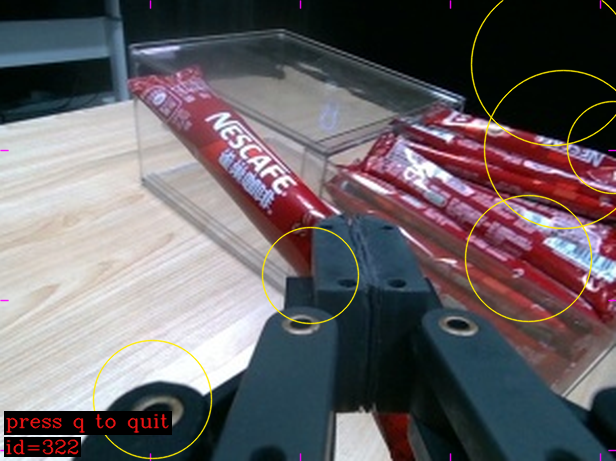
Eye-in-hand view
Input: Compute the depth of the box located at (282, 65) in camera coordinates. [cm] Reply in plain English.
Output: The range from the camera to the box located at (282, 65) is 39.4 cm.
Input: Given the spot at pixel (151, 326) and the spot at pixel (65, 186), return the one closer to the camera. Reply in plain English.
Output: The spot at pixel (151, 326) and the spot at pixel (65, 186) differ in depth, and the closer of them is the spot at pixel (151, 326).
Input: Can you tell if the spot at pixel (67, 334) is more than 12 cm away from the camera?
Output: yes
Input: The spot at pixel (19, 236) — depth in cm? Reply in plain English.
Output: Along the camera's viewing axis, the spot at pixel (19, 236) is 30.4 cm out.
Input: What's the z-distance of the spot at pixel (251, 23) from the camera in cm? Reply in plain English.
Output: The camera's distance to the spot at pixel (251, 23) comes out to 150.2 cm.
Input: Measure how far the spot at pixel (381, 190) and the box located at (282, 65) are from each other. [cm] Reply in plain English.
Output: The Euclidean distance from the spot at pixel (381, 190) to the box located at (282, 65) measures 21.3 cm.
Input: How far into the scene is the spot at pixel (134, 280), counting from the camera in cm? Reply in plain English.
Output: The camera sees the spot at pixel (134, 280) at a depth of 28.7 cm.
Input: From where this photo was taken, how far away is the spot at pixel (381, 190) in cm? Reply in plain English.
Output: The camera sees the spot at pixel (381, 190) at a depth of 23.2 cm.
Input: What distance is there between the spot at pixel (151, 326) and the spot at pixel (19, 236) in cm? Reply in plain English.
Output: The spot at pixel (19, 236) lies at a distance from the spot at pixel (151, 326) of about 12.5 cm.
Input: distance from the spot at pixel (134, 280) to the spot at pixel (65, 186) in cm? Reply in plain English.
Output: The distance of the spot at pixel (134, 280) from the spot at pixel (65, 186) is about 12.8 cm.
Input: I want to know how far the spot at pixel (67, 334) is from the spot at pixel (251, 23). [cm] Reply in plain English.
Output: The actual distance between the spot at pixel (67, 334) and the spot at pixel (251, 23) is close to 146.1 cm.
